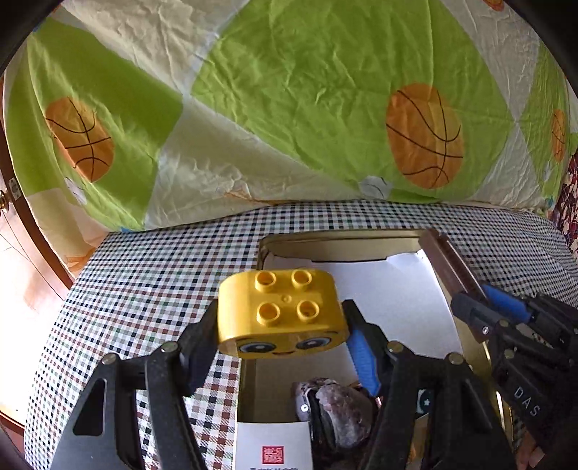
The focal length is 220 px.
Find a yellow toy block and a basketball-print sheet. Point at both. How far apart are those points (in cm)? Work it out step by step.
Yellow toy block: pixel (284, 312), depth: about 8.6 cm
Basketball-print sheet: pixel (145, 115), depth: about 21.1 cm
Difference in the image plane: about 27.0 cm
Depth difference = 21.1 - 8.6 = 12.5 cm
Total distance = sqrt(difference in the image plane^2 + depth difference^2) = sqrt(27.0^2 + 12.5^2) = 29.8 cm
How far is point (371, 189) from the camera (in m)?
0.313
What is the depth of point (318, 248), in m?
0.238
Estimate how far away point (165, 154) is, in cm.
25.5
